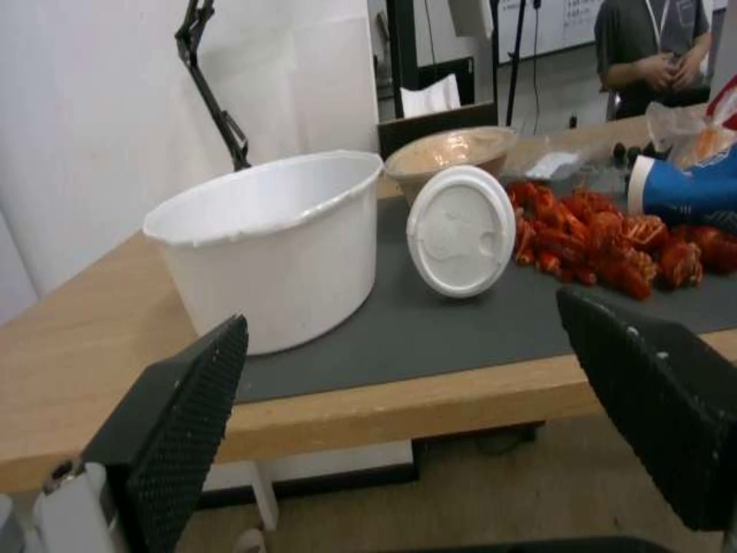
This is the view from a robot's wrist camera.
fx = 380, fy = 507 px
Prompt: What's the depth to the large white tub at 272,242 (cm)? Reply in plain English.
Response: Its depth is about 28.7 centimeters.

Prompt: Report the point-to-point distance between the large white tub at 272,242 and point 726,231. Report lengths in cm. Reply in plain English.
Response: About 38.8 centimeters apart.

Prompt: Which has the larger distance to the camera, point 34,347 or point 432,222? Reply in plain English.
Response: Point 34,347 lies farther out.

